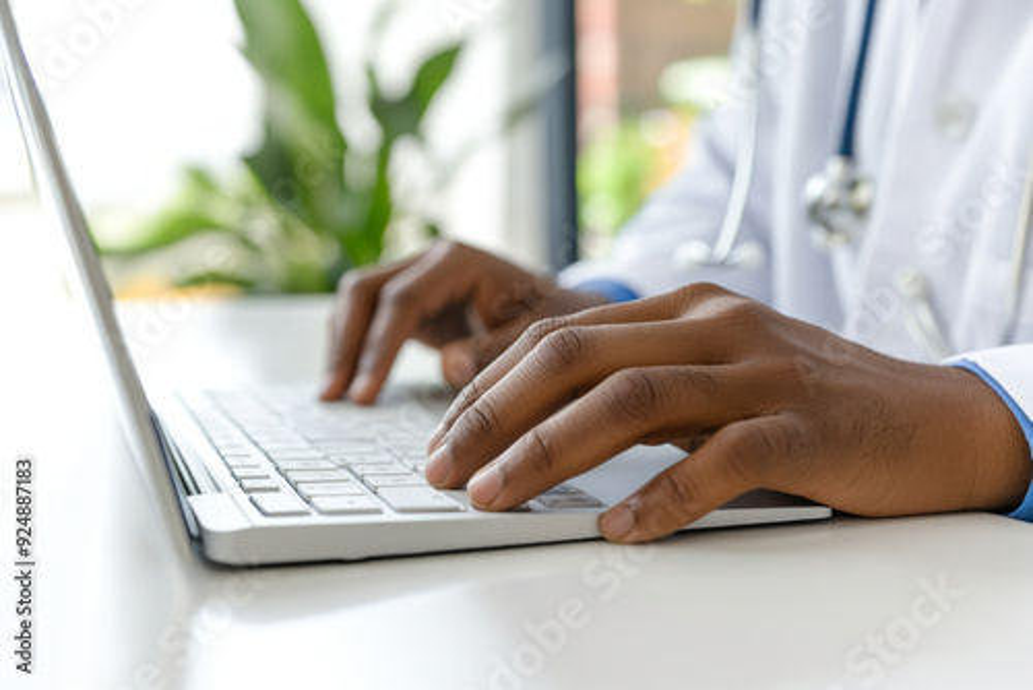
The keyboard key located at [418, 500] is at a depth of 50.4 cm.
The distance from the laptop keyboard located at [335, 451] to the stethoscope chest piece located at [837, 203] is 28.2 cm.
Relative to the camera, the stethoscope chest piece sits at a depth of 73.3 cm.
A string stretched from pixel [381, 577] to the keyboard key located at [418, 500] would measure 3.4 cm.
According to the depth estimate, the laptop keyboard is 58.2 cm from the camera.
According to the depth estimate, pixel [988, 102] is 69.7 cm from the camera.
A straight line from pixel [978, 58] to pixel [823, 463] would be 27.3 cm long.
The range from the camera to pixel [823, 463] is 51.3 cm.
